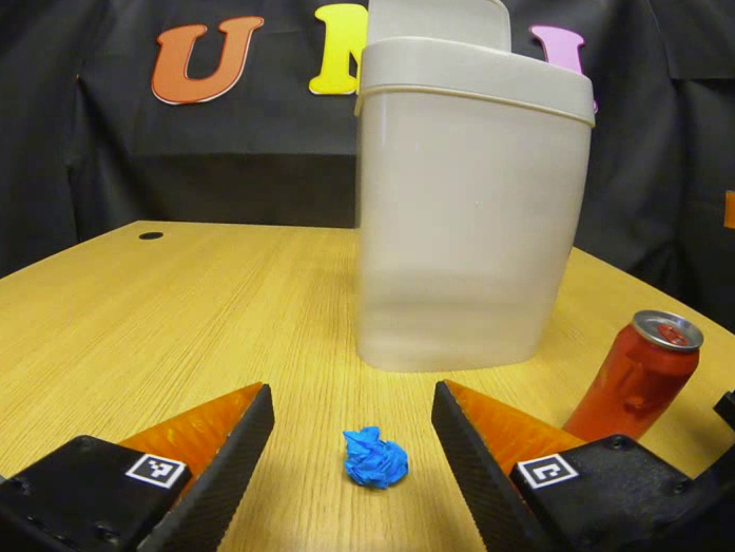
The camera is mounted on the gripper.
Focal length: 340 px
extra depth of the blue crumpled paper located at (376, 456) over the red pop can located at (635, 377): 37 millimeters
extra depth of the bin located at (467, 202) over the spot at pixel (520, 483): 138 millimeters
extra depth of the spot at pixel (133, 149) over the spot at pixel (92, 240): 112 millimeters
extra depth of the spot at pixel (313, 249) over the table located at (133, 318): 282 millimeters
